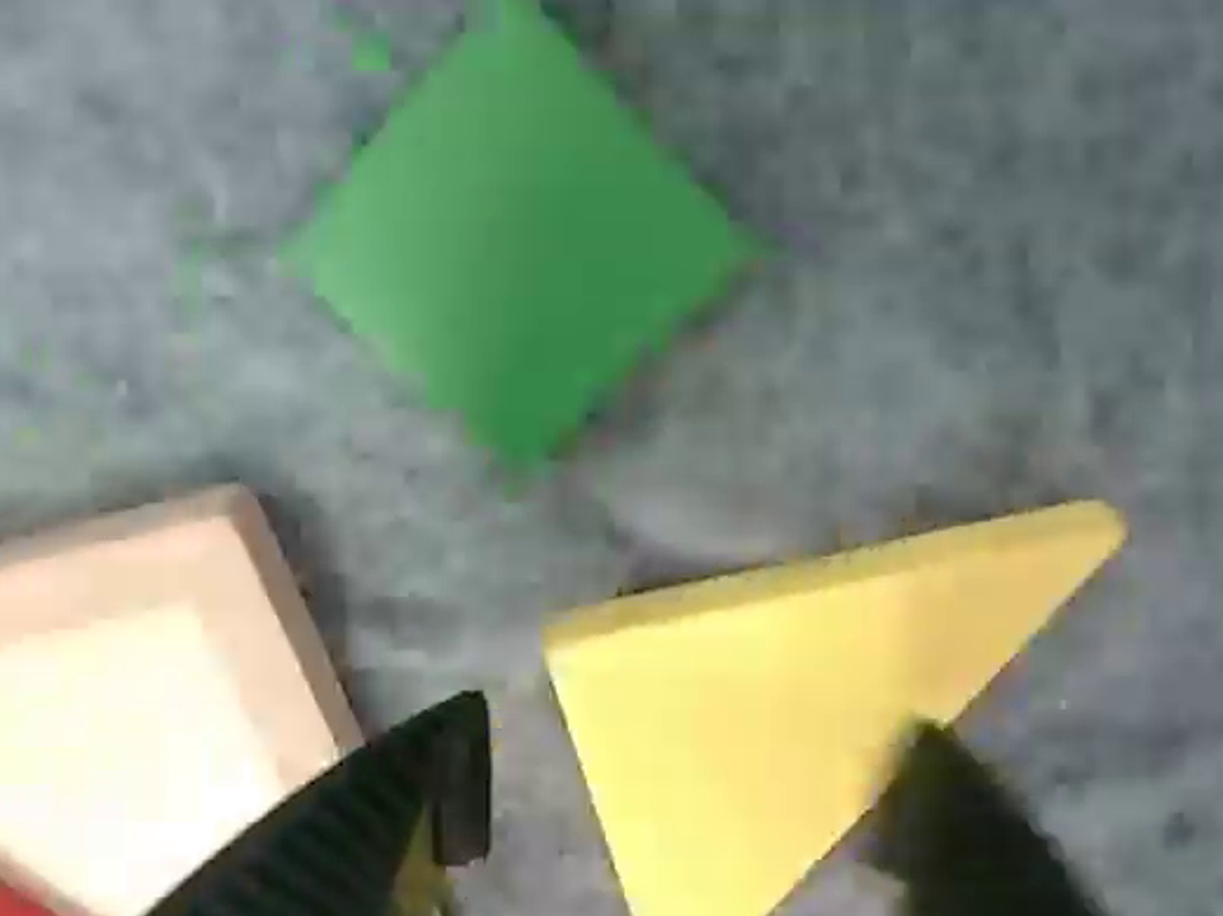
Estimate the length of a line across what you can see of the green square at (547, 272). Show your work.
Real span: about 3.7 cm
Edges: (390, 108), (635, 364)
Apparent span = sqrt((635 - 390)^2 + (364 - 108)^2) = 354 px
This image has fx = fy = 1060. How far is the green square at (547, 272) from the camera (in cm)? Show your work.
Depth = focal length * real span / apparent span = 1060 * 3.7 / 354 = 11.1 cm
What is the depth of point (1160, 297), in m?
0.124
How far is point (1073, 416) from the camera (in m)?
0.131
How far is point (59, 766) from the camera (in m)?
0.159
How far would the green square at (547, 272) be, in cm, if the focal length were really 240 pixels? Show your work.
Depth = focal length * real span / apparent span = 240 * 3.7 / 354 = 2.5 cm
